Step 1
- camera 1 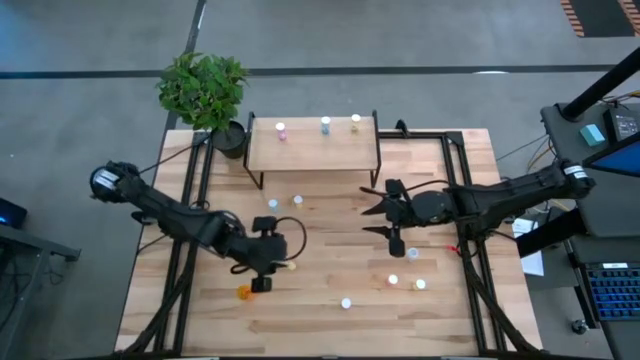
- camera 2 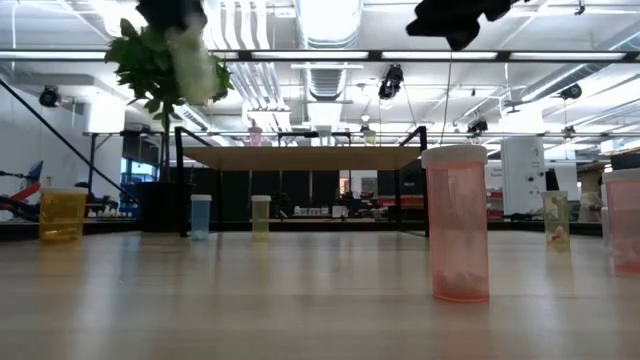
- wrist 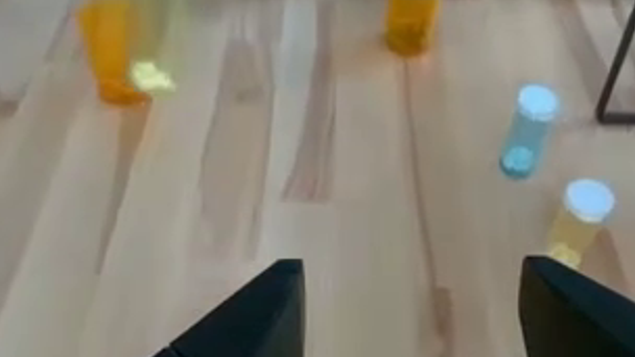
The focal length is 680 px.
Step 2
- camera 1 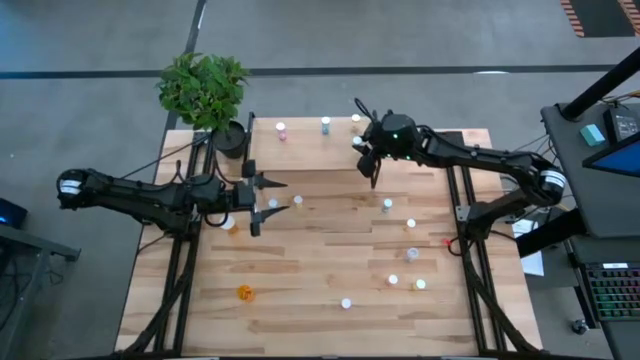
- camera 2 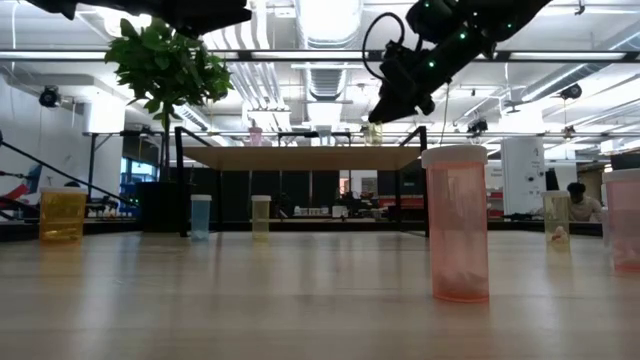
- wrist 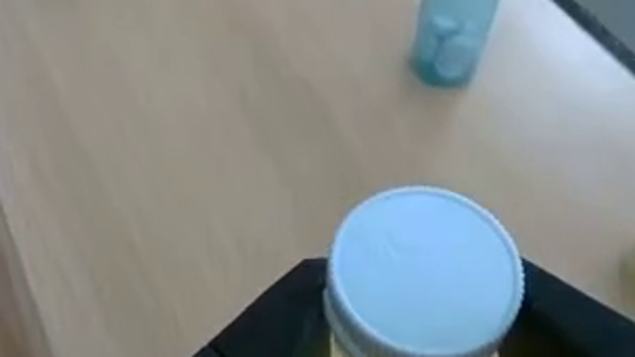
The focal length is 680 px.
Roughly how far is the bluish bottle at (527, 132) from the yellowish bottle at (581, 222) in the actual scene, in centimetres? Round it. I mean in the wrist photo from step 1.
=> 9
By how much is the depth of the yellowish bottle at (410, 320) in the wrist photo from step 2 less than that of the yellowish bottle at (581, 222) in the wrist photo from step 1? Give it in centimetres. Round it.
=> 27
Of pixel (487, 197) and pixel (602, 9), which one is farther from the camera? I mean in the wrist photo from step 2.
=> pixel (602, 9)
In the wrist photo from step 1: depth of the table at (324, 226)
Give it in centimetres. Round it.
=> 42
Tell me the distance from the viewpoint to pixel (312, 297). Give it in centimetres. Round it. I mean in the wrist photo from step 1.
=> 38
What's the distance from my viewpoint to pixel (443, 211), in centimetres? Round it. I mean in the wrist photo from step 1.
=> 43
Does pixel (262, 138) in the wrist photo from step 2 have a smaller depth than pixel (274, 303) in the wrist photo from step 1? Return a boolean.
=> false
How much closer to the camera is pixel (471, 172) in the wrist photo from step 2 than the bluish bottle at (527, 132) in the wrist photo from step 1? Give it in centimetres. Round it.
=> 23
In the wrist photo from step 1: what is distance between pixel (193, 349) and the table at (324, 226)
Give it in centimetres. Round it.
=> 34
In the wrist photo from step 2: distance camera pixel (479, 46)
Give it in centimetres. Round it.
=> 21
